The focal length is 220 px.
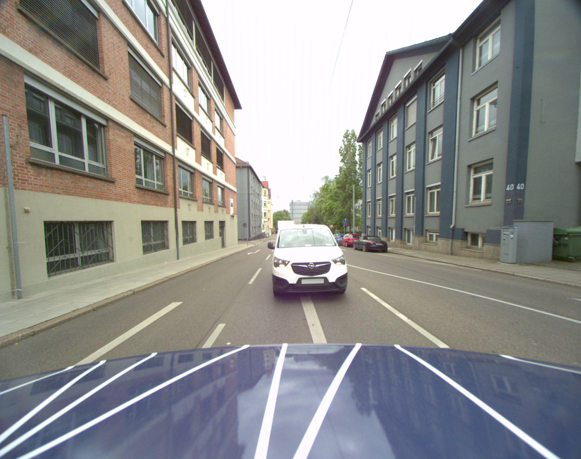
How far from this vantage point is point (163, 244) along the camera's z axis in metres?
11.6

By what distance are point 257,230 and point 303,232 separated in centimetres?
4528

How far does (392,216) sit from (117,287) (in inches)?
870

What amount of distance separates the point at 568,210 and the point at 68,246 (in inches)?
783

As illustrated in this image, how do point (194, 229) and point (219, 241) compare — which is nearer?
point (194, 229)

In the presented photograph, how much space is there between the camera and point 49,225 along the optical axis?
19.1ft

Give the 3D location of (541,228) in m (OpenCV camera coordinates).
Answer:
(10.65, -0.02, 9.56)

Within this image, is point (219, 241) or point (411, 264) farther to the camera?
point (219, 241)

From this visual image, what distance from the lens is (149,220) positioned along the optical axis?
10.1 m

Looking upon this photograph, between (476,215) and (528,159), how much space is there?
321 cm

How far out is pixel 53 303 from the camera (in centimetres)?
515

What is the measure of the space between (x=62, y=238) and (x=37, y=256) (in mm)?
977

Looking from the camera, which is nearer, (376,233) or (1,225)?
(1,225)

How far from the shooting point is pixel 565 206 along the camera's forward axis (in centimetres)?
1028

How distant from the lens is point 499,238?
10.8 meters

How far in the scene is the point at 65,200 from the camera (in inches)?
249

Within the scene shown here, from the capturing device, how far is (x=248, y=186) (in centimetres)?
3987

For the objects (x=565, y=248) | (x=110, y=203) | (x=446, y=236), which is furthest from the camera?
(x=446, y=236)

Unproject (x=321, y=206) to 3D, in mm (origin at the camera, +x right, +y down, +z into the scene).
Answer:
(7068, -5274, 50595)

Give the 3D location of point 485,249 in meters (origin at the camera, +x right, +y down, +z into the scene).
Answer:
(10.03, 1.07, 11.48)

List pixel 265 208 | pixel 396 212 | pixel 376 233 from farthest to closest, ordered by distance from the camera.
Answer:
1. pixel 265 208
2. pixel 376 233
3. pixel 396 212

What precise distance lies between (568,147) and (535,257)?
525 centimetres

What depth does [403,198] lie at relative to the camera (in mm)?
19660
